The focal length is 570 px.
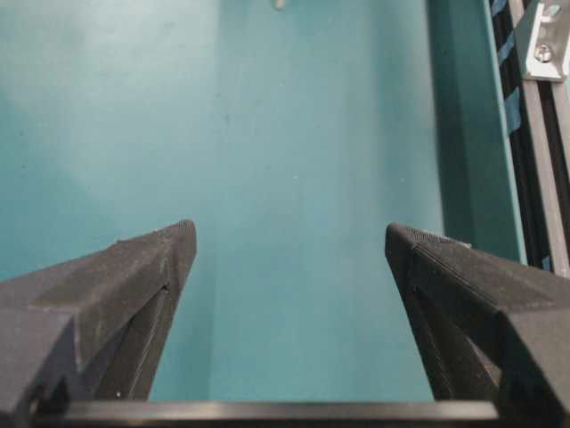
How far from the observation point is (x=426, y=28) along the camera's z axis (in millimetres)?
301

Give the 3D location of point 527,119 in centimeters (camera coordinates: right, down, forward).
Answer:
(10.6, -3.8, 23.9)

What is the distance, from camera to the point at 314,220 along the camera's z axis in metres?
0.253

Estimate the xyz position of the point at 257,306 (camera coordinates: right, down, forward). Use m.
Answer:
(-0.007, 0.040, 0.236)

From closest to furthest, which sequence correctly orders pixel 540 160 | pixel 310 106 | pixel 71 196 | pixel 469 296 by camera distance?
pixel 469 296
pixel 540 160
pixel 71 196
pixel 310 106

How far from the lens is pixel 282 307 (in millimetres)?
237

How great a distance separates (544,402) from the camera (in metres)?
0.085

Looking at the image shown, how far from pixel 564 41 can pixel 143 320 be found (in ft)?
0.706

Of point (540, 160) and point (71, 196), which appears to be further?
point (71, 196)

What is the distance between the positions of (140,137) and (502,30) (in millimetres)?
180

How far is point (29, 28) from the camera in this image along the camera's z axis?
288 mm

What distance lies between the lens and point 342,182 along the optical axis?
10.31 inches

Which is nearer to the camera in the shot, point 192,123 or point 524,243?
point 524,243

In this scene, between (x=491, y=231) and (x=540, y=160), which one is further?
(x=491, y=231)

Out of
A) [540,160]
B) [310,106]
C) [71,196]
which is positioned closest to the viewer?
[540,160]

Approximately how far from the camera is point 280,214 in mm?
254

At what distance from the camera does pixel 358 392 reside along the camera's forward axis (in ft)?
0.734

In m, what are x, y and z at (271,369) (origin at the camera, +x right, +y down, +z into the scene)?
(-0.002, 0.063, 0.226)

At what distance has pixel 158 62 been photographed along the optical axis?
11.18 inches

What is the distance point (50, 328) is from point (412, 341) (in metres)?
0.174

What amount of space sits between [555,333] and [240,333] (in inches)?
6.16

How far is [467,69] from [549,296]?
21.6cm
